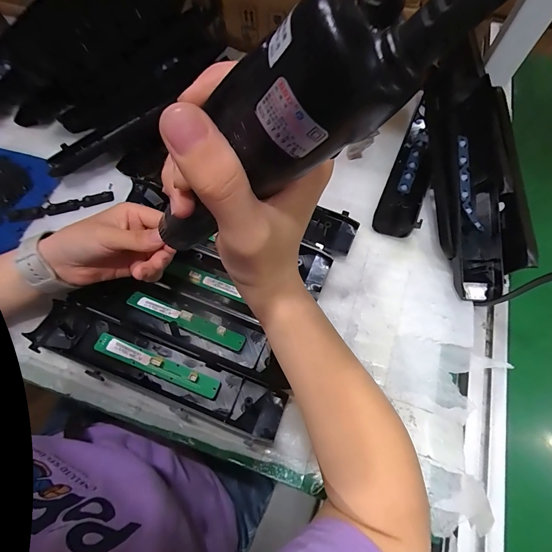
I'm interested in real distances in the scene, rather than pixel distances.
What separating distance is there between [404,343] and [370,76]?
0.31m

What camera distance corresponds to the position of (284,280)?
0.17m

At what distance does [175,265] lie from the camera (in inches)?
14.24

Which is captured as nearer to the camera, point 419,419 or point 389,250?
point 419,419

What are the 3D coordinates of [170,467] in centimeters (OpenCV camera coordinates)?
(-13.0, 23.8, 38.4)

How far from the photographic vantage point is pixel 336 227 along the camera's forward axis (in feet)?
1.27

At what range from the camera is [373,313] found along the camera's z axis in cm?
35.7

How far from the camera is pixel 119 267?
1.010 feet

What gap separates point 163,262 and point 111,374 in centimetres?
13.7

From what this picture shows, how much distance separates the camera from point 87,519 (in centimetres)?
22.0

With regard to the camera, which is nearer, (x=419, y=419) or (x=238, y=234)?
(x=238, y=234)

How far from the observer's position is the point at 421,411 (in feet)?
1.03

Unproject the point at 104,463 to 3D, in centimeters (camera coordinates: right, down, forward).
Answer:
(-16.5, 18.0, 29.8)

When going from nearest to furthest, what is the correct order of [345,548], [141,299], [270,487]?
[345,548], [141,299], [270,487]

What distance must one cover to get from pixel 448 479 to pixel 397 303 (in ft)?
0.57

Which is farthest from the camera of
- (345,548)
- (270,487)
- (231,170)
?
(270,487)

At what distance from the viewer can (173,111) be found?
0.10m

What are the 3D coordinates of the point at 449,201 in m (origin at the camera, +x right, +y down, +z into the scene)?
(0.213, -0.091, 0.380)

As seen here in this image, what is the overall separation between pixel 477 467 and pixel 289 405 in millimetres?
193

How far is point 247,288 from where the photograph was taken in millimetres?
176

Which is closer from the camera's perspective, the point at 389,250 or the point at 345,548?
the point at 345,548

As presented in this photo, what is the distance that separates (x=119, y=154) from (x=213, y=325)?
27.3 centimetres
